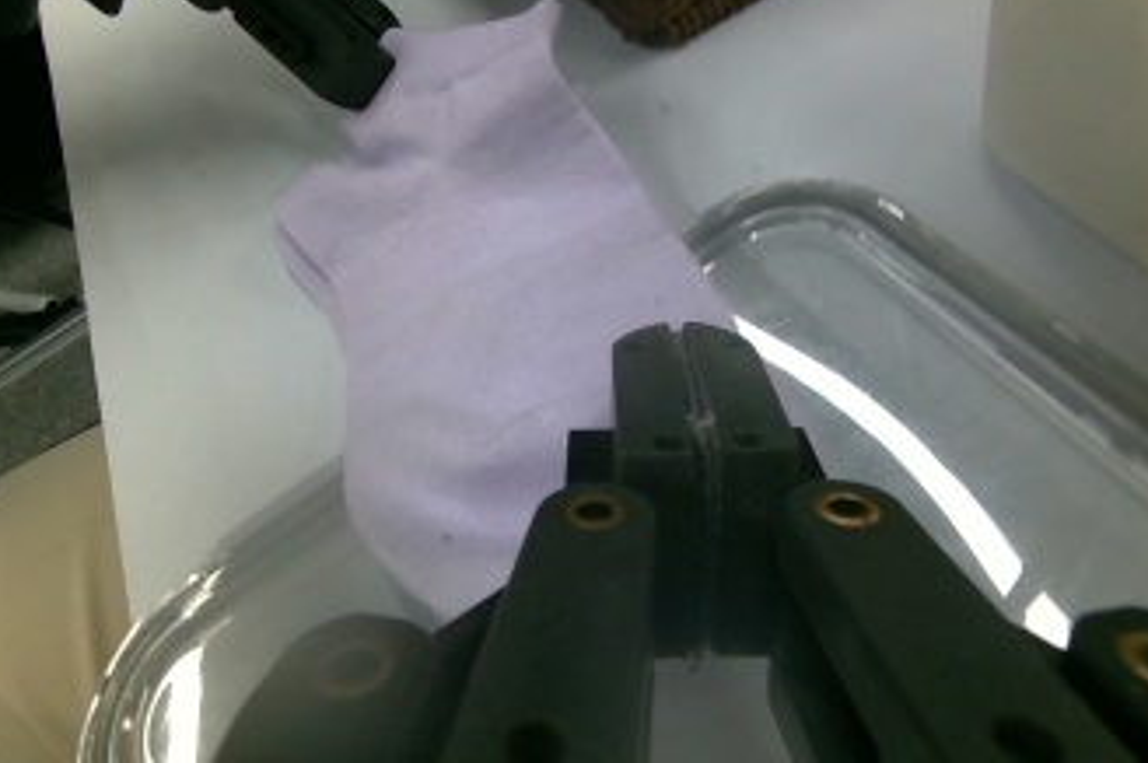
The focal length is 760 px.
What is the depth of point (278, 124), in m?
0.254
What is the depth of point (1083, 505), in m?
0.129
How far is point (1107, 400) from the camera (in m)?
0.137
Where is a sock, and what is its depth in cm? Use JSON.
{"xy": [484, 253], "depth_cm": 18.2}
